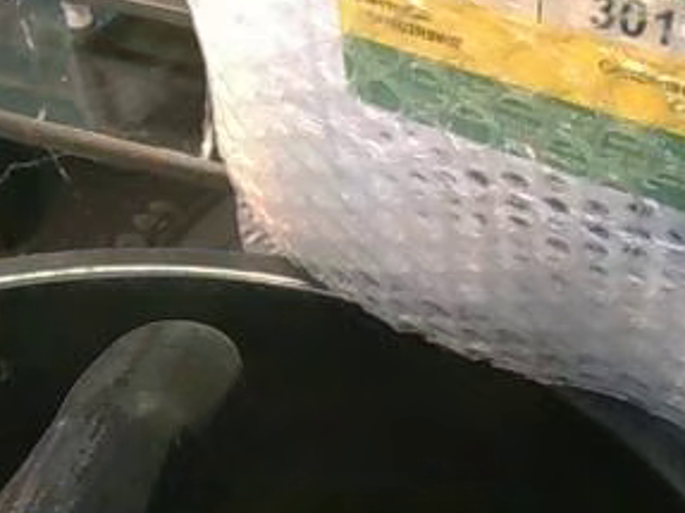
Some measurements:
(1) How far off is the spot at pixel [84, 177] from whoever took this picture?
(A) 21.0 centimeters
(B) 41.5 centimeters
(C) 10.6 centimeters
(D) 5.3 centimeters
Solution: (B) 41.5 centimeters
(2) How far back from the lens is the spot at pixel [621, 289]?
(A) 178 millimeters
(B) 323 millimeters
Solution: (A) 178 millimeters
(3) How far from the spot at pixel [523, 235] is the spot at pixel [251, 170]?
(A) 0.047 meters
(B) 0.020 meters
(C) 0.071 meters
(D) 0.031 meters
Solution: (C) 0.071 meters
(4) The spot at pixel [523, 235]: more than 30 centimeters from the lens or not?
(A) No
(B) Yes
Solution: (A) No
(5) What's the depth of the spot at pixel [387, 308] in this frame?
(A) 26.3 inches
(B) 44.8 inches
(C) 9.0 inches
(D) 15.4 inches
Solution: (C) 9.0 inches
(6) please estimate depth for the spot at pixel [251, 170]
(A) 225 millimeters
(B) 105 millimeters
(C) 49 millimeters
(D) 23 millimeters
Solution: (A) 225 millimeters
